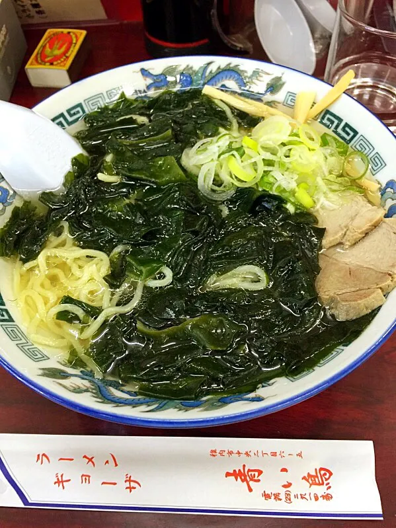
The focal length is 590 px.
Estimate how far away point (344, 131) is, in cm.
36.2
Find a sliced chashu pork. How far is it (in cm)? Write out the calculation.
Pixel: (349, 222)
Edges: (324, 233), (383, 209)
Size in pixels = sqrt((383 - 324)^2 + (233 - 209)^2) = 64 px
Physical size: about 3.6 cm
Distance = focal length * physical size / size in pixels = 590 * 3.6 / 64 = 33.2 cm
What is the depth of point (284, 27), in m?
0.417
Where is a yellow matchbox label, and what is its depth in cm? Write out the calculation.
Pixel: (57, 49)
Edges: (26, 67), (85, 31)
Size in pixels = sqrt((85 - 26)^2 + (67 - 31)^2) = 69 px
Physical size: about 5.3 cm
Distance = focal length * physical size / size in pixels = 590 * 5.3 / 69 = 45.3 cm
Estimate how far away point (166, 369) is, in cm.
29.7
